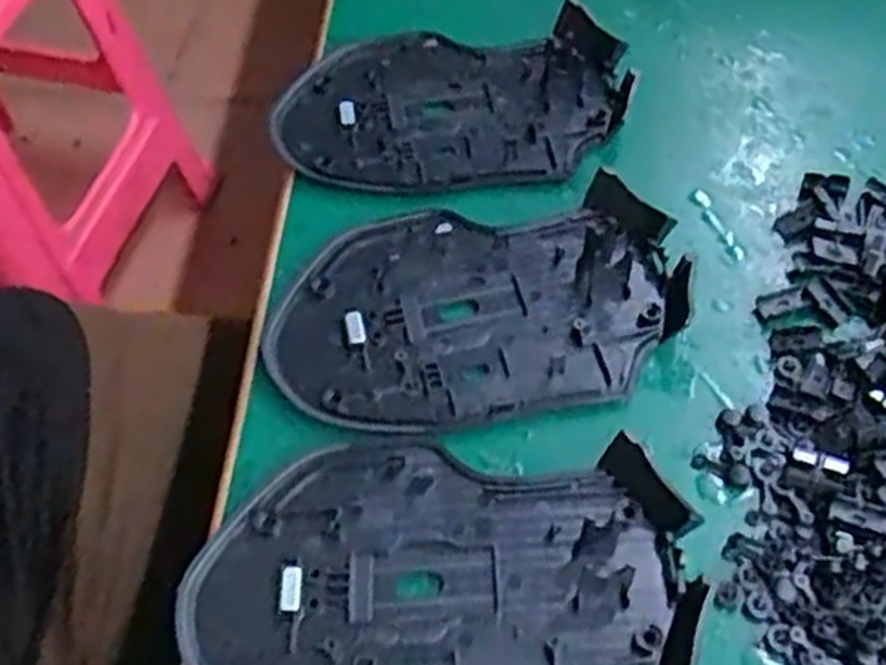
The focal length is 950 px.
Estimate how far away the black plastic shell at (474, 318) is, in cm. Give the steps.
Endpoints: (260, 359), (691, 262)
Actual span ≈ 12.4 cm
Span in the image = √((691 − 260)² + (359 − 262)²) = 442 px
Depth = focal length × actual span / span in the image = 950 × 12.4 / 442 = 26.7 cm
